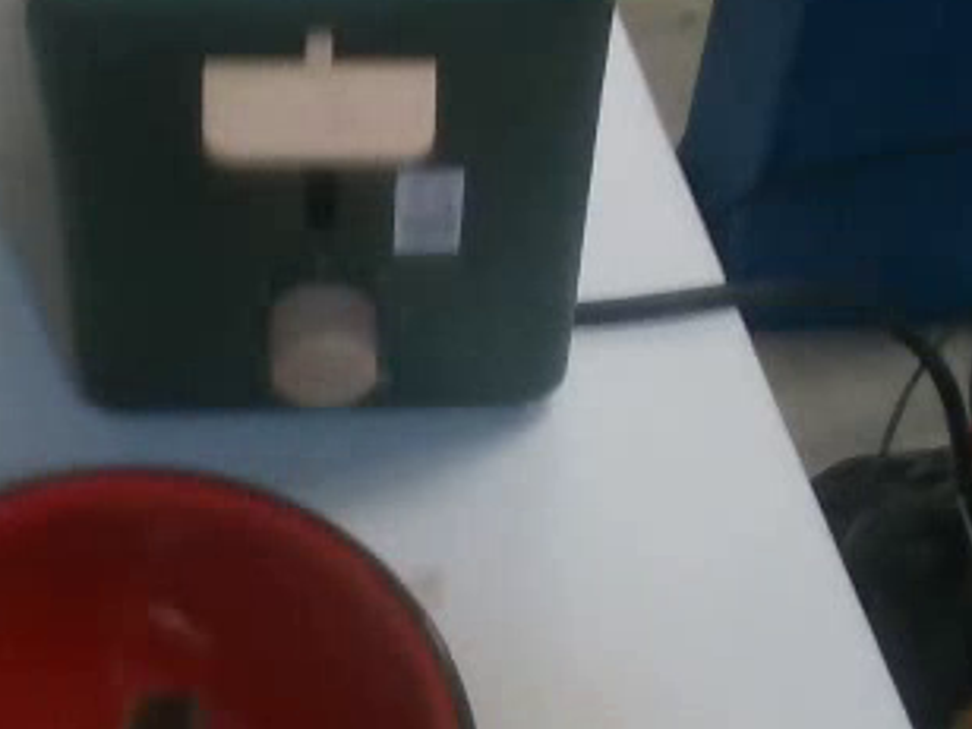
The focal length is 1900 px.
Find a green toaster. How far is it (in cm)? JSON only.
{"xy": [323, 26], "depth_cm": 40.7}
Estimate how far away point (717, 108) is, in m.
1.195
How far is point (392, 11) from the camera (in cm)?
40.3
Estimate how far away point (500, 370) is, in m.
0.506
